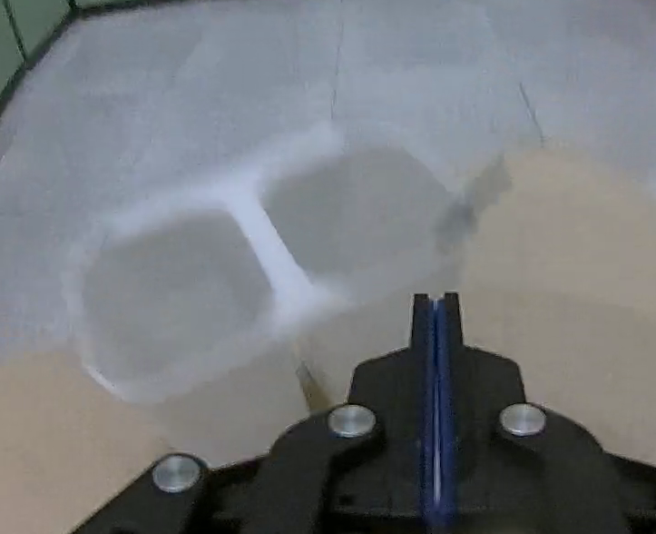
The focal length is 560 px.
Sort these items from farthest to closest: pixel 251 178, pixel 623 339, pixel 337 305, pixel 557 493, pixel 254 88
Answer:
pixel 254 88 > pixel 623 339 > pixel 251 178 > pixel 337 305 > pixel 557 493

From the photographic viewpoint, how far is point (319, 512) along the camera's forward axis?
7.0 centimetres

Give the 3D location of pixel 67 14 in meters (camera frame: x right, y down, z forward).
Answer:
(-1.110, -0.953, 1.935)

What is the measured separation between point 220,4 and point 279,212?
197.4cm

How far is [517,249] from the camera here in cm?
33.5

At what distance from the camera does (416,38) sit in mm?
1556

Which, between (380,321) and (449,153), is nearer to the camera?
(380,321)

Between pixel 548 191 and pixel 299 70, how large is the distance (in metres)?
1.259

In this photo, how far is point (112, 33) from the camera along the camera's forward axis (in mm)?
1861

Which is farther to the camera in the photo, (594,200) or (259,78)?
(259,78)

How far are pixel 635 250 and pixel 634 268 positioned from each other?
17 mm

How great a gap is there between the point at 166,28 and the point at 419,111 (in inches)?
42.19

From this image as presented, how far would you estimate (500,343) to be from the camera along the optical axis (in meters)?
0.294

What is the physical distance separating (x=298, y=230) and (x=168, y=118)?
1330 mm

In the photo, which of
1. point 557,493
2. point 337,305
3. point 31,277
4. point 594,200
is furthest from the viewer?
point 31,277

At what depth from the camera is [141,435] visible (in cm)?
28.2

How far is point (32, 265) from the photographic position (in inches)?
43.90

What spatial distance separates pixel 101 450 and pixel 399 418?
0.807 ft

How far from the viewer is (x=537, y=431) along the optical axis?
0.254 feet

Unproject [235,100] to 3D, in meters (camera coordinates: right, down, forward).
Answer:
(-0.257, -0.434, 1.435)

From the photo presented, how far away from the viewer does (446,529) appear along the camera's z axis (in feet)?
0.233

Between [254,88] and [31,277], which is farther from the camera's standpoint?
[254,88]

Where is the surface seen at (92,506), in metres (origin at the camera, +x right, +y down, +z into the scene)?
(-0.128, 0.128, 0.257)
